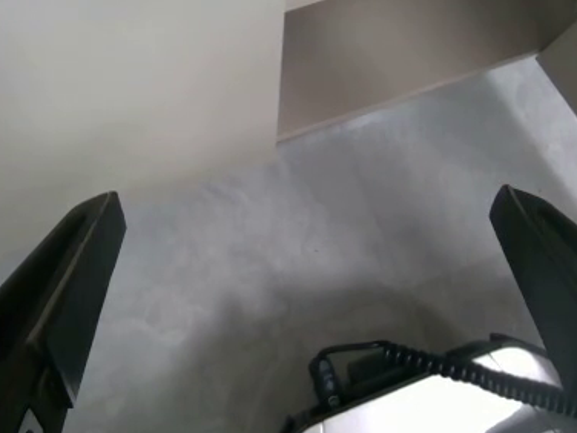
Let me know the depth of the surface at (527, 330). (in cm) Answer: Around 71.6 cm.
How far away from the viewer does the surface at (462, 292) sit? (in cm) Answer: Around 71.1 cm.
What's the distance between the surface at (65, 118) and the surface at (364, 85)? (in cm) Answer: Around 38.6 cm.
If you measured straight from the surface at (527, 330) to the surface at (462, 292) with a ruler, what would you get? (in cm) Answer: Around 11.0 cm.
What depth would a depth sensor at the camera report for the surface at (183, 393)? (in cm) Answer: Around 67.2 cm.
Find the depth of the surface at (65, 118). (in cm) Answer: Around 33.8 cm.
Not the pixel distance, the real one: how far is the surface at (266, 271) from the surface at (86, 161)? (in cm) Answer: Around 33.9 cm.
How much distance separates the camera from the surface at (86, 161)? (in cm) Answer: Around 42.1 cm.
